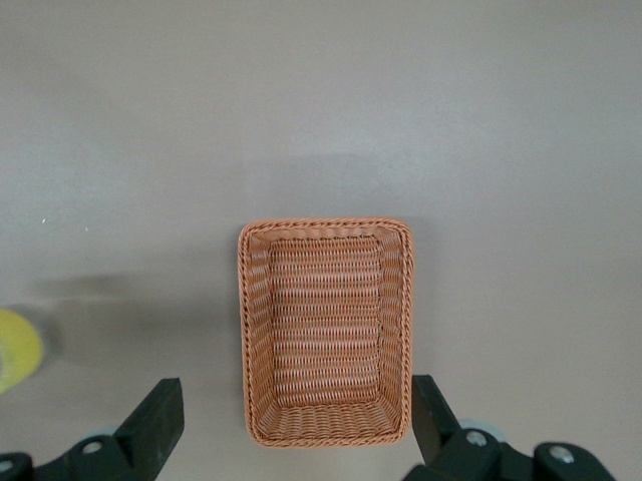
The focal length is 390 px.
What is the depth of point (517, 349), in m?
0.618
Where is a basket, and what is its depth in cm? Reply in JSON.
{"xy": [251, 331], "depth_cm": 55.8}
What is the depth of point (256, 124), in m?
0.571
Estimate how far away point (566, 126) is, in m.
0.573
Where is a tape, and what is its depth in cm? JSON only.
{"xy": [15, 351], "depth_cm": 55.2}
